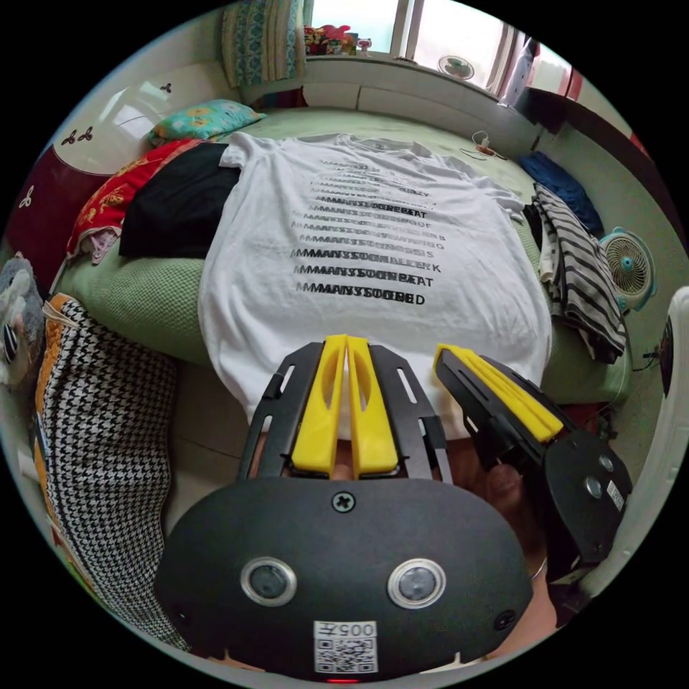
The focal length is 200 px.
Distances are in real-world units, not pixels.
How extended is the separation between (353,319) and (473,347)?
0.152m

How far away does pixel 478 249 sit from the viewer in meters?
0.256

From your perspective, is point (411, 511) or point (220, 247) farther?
point (220, 247)

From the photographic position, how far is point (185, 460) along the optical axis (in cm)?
51.2

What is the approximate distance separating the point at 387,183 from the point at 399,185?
0.079 ft

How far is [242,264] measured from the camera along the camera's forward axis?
9.05 inches

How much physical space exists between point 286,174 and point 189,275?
0.856 feet

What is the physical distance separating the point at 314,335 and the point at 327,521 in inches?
7.39

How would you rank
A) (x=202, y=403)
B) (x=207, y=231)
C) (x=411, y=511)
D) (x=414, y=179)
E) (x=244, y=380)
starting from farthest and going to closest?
(x=202, y=403)
(x=414, y=179)
(x=207, y=231)
(x=244, y=380)
(x=411, y=511)

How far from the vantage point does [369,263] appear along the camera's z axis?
9.29 inches

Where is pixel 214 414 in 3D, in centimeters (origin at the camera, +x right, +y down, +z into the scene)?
(-45.0, 21.7, 56.6)

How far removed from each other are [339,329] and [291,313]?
5.8 cm

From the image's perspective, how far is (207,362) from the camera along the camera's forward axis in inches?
10.85

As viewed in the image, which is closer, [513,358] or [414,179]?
[513,358]

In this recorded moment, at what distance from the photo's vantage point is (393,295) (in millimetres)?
225

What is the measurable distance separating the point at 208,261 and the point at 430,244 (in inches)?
12.39

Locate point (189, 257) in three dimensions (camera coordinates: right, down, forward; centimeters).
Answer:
(-25.5, -14.8, 24.0)

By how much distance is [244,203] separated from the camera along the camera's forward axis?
24.7 centimetres

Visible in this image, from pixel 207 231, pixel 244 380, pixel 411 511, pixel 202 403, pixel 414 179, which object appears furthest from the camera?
pixel 202 403

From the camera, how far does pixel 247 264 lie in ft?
0.756

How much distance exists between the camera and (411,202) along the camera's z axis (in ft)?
0.939

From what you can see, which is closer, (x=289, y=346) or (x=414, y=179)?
(x=289, y=346)

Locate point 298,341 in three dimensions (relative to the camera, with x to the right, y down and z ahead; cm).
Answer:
(-5.3, -0.9, 21.5)
